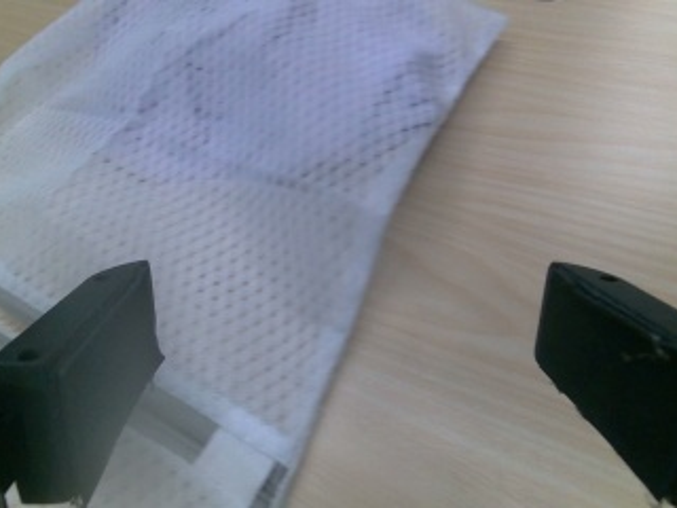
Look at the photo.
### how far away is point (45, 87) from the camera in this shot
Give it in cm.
27.1 centimetres

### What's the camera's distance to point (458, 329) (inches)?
7.2 inches

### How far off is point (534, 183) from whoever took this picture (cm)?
22.0 centimetres

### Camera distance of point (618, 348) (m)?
0.076 metres

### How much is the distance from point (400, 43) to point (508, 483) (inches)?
8.1 inches

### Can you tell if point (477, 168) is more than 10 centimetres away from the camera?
Yes

